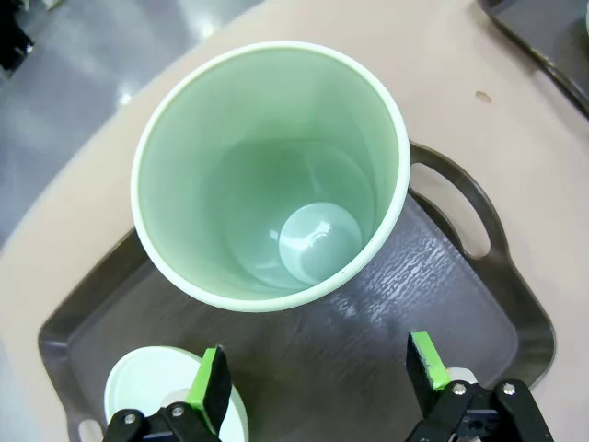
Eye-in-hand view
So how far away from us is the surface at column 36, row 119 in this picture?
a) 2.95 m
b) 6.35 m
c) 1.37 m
c)
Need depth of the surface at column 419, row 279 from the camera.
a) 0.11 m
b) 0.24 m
b)
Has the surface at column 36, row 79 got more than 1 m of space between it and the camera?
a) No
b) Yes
b)
